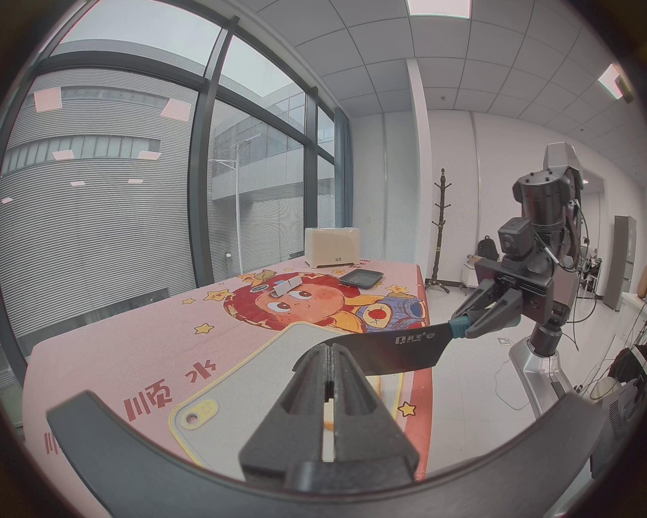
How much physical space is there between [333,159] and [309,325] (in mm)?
2971

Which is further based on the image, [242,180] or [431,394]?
[242,180]

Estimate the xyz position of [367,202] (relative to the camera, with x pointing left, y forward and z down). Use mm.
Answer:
(-764, 2872, -954)

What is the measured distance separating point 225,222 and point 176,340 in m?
1.19

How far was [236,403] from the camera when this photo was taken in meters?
0.14

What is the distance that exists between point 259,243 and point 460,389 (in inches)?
75.93

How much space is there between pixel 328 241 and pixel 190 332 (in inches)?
21.97

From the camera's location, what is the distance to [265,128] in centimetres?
141.1

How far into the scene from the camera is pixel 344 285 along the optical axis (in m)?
0.51

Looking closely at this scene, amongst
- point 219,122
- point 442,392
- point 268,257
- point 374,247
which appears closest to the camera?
point 442,392

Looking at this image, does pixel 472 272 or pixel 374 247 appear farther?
pixel 374 247

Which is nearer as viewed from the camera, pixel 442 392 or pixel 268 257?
pixel 442 392

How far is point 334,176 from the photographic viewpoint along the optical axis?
264.9cm

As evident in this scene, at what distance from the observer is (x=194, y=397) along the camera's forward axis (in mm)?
134

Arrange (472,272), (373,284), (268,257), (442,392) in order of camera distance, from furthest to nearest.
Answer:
(472,272), (268,257), (442,392), (373,284)

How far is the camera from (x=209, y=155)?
100.1 cm

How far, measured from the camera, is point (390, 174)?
260.3cm

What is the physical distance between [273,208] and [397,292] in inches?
60.25

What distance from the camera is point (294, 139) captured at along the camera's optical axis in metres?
1.80

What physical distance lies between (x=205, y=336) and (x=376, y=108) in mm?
3483

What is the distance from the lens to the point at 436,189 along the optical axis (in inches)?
86.14

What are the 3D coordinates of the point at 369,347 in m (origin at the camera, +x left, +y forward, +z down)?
(-0.042, 0.146, 0.081)

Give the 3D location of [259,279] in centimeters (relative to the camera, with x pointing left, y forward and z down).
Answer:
(20.7, 55.7, 7.0)
